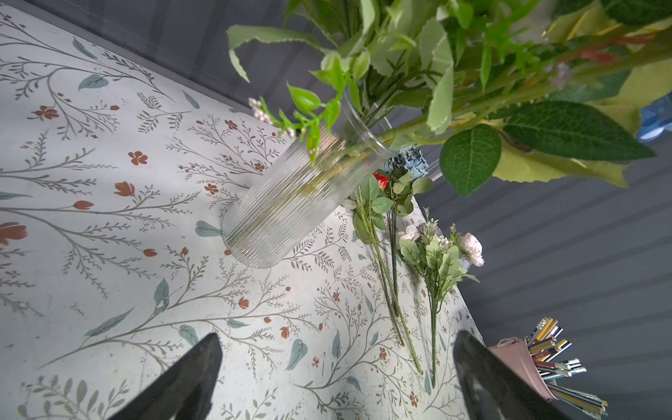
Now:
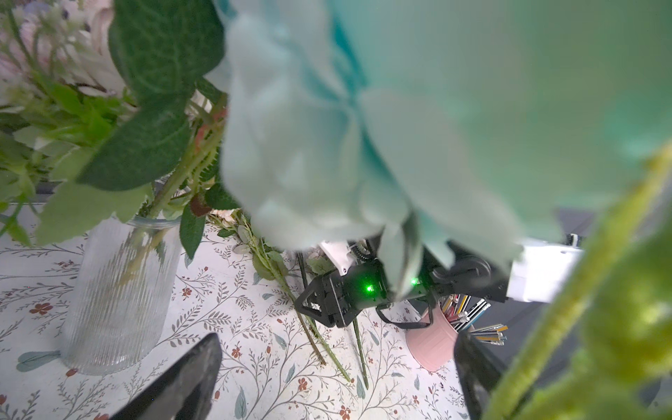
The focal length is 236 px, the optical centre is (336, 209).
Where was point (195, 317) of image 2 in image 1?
[309, 249]
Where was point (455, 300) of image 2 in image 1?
[553, 348]
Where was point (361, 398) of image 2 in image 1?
[427, 393]
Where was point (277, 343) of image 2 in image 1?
[366, 305]
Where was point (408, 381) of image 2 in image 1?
hidden
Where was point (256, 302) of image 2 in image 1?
[353, 258]
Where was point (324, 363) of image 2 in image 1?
[401, 344]
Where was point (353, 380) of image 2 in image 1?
[422, 373]
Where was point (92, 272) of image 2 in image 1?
[285, 174]
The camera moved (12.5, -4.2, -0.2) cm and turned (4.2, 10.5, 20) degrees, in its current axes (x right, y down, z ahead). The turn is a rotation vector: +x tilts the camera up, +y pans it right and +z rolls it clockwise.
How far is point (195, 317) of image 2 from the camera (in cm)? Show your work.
Match in image 1: (309, 249)
Lens distortion: small
Corrected for the turn = (309, 249) rotated by (-4.2, -10.5, -20) degrees = (283, 283)
Shift in x = 283 - 195 = 88 px
Pixels from centre = 283 - 336 = -53 px
Depth = (focal length * move right - pixels from centre * move ahead) / shift = (236 * 12.5 - (-53) * (-0.2)) / 88 = (2950 - 10.6) / 88 = 2939.4 / 88 = 33.4 cm
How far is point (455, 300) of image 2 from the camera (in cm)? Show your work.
Match in image 1: (553, 348)
Lens distortion: small, but non-square pixels can throw off triangulation
Depth: about 46.8 cm
